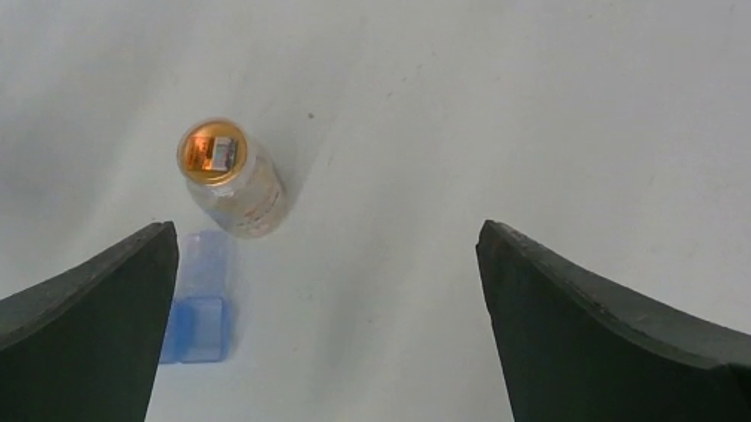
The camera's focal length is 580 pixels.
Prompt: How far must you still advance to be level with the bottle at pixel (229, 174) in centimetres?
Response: 10.6 cm

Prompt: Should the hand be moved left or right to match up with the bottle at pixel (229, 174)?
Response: Left

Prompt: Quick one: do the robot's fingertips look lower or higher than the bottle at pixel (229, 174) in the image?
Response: Lower

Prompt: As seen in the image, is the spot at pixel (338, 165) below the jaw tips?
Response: No

